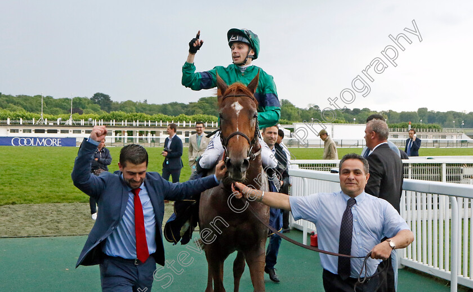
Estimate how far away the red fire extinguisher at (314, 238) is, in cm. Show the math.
Edge pixels: (313, 231), (313, 247)
True size ≈ 22.7 cm
Apparent size = 247 - 231 = 16 px
Focal length ≈ 400 px
Depth = focal length * true size / apparent size = 400 * 22.7 / 16 = 567.5 cm
